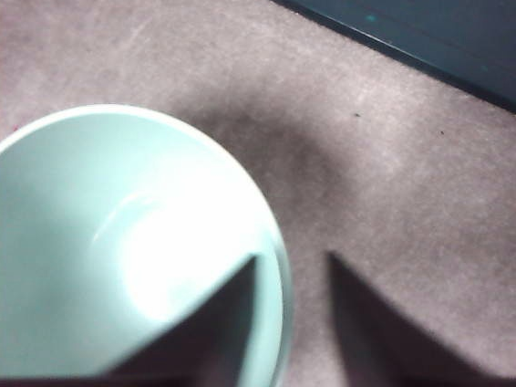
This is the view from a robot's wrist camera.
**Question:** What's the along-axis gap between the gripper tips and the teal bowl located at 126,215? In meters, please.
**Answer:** 0.045 m.

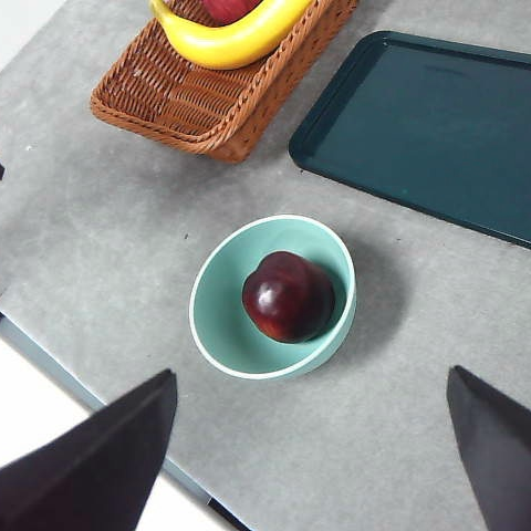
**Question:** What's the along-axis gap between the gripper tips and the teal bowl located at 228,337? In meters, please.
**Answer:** 0.210 m.

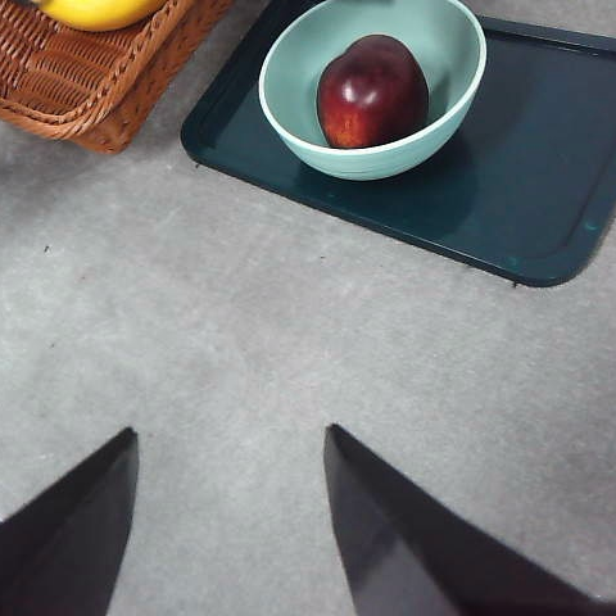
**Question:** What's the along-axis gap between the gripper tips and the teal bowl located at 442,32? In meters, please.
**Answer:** 0.257 m.

